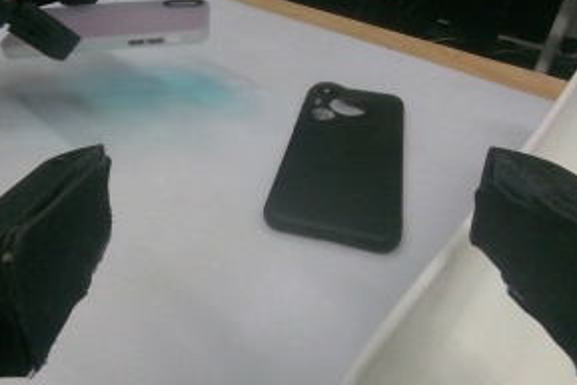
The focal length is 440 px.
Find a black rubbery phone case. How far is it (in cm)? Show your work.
Position in the image: (334, 200)
Edges: (285, 151), (402, 178)
Apparent size = √((402 − 285)² + (178 − 151)²) = 120 px
Real size ≈ 7.6 cm
Distance = focal length × real size / apparent size = 440 × 7.6 / 120 = 27.9 cm
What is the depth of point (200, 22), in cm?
31.0
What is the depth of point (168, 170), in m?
0.29
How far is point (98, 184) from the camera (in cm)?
8.6
